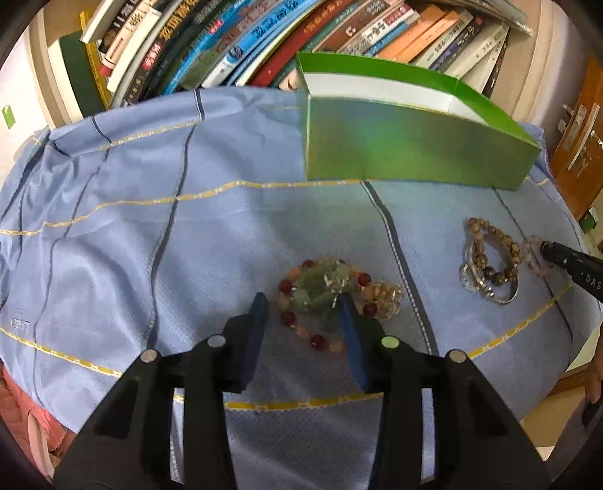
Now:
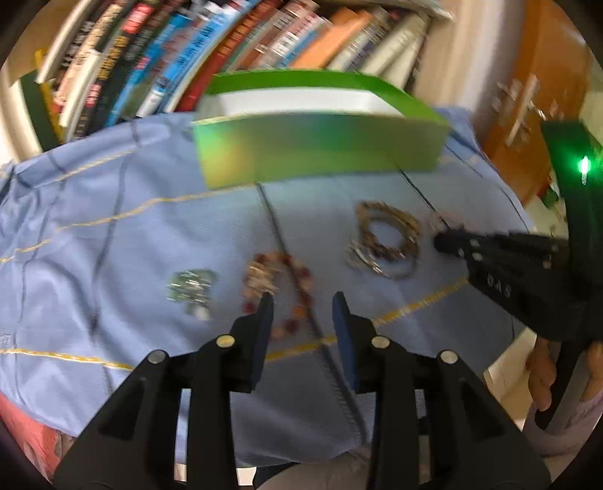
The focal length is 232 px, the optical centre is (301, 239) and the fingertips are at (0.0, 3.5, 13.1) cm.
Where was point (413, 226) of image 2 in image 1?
[515, 250]
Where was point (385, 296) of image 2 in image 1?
[490, 321]
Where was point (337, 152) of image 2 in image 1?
[438, 157]
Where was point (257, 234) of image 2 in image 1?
[372, 241]
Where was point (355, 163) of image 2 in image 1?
[454, 172]
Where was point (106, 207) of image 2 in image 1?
[166, 185]
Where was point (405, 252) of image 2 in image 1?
[508, 276]
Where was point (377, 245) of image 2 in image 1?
[487, 267]
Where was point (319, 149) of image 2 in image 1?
[422, 150]
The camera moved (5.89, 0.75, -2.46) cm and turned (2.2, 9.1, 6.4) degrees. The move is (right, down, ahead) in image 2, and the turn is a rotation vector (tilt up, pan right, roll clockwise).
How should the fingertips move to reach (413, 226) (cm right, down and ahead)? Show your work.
In image 1: (515, 250)
Lens distortion: too large to triangulate
Estimated depth ≈ 18.1 cm
Right of the camera ≈ 9.5 cm
Down from the camera ≈ -1.1 cm
From the fingertips = (right, down, depth) − fingertips = (9.5, -1.1, 18.1) − (0.0, 3.5, 13.1) = (9.5, -4.6, 5.0) cm
Would the fingertips close on that exact spot? no
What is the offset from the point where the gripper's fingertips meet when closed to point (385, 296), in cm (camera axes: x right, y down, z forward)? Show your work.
In image 1: (490, 321)
Lens distortion: too large to triangulate
Estimated depth ≈ 15.8 cm
Right of the camera ≈ 6.1 cm
Down from the camera ≈ 4.2 cm
From the fingertips = (right, down, depth) − fingertips = (6.1, 4.2, 15.8) − (0.0, 3.5, 13.1) = (6.1, 0.7, 2.7) cm
Would the fingertips close on that exact spot? no
